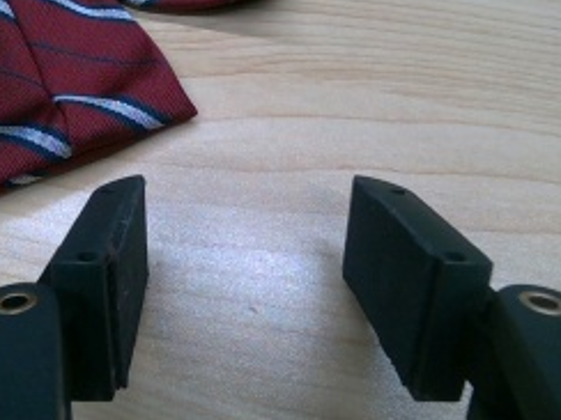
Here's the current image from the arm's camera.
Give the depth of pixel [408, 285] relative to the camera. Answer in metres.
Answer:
About 0.078 metres.
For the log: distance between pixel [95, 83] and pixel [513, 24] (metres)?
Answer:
Roughly 0.127 metres.
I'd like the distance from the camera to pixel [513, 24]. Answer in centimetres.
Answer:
Looks like 16.2 centimetres.
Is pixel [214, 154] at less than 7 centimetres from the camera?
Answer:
no
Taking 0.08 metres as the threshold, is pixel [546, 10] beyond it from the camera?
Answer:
yes
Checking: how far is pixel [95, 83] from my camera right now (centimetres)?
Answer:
About 12.3 centimetres from the camera.
